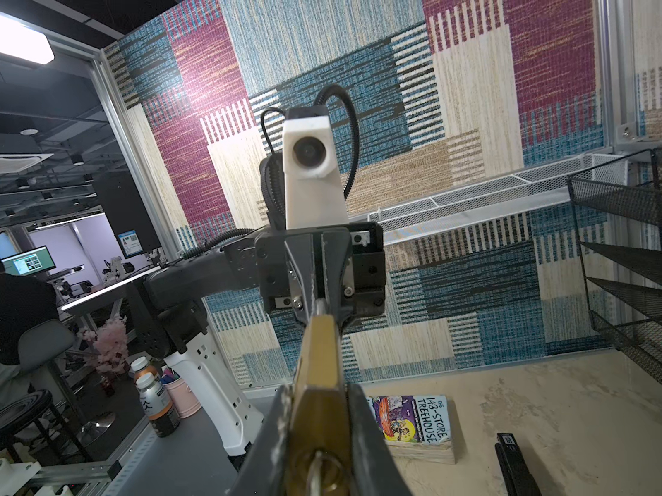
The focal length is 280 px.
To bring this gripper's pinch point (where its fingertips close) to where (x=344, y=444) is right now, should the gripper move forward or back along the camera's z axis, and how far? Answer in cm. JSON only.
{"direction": "back", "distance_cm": 2.7}

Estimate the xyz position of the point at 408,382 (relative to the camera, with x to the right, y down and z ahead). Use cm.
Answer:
(18.7, 31.0, 69.9)

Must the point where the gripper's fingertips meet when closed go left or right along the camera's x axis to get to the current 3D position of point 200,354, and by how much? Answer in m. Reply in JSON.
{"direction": "left", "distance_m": 0.211}

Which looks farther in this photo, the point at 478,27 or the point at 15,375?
the point at 15,375

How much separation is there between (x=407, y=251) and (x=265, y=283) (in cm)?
52.5

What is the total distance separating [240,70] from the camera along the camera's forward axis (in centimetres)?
61.9

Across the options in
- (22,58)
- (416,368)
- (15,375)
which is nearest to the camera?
(22,58)

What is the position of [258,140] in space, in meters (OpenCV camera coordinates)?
(-0.175, -0.240, 0.657)

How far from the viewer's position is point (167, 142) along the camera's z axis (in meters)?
0.69

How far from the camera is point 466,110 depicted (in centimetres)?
59.0

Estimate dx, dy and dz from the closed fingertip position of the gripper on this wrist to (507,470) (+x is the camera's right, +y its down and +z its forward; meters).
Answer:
(0.276, 0.271, 0.350)

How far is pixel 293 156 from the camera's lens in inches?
7.37

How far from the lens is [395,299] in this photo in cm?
72.8

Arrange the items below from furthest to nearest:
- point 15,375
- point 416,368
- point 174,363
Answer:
1. point 15,375
2. point 416,368
3. point 174,363

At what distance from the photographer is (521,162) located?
1.985 ft

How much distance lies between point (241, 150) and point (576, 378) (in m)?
0.85

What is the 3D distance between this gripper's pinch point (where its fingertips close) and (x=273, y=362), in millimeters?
807

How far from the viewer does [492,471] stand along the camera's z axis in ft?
1.56

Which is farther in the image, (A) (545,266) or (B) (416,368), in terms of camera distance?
(B) (416,368)

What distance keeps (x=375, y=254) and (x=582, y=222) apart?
64.2 cm

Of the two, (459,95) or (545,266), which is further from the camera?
(545,266)

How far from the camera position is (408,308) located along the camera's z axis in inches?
28.76

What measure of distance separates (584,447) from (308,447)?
0.63 metres

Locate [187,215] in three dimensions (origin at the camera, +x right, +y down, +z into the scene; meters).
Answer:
(-0.388, -0.083, 0.734)

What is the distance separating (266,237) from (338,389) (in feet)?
0.49

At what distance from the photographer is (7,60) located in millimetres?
471

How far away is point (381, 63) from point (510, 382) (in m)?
0.69
